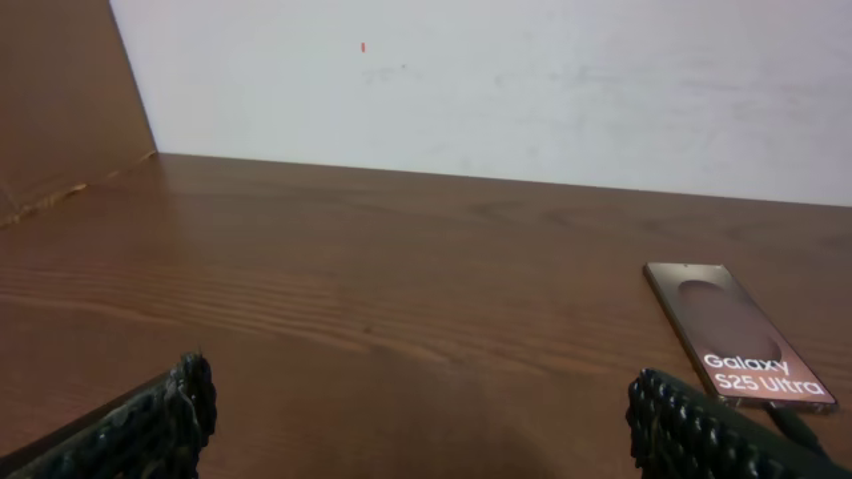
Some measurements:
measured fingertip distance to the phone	31.8 centimetres.
